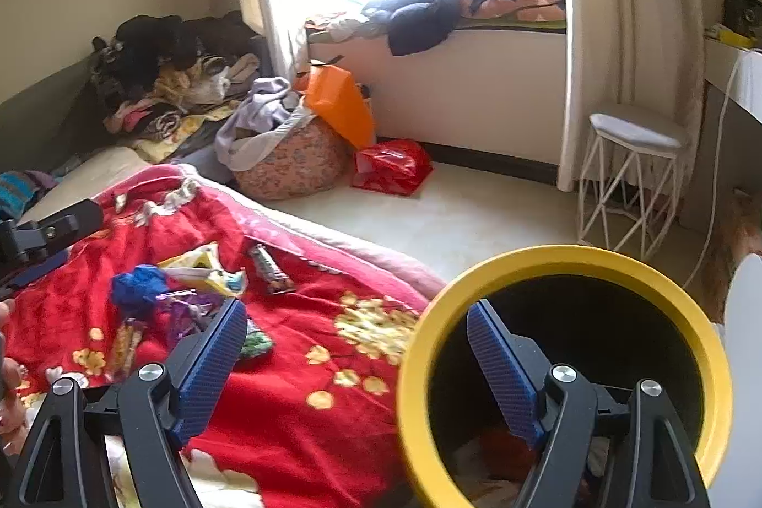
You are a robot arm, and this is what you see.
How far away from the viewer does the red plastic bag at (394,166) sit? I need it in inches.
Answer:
55.4 in.
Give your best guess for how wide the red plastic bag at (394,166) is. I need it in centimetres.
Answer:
35.1 cm.
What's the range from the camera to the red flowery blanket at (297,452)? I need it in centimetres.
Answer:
17.9 cm.
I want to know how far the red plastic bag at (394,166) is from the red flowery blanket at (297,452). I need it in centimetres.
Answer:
129.5 cm.
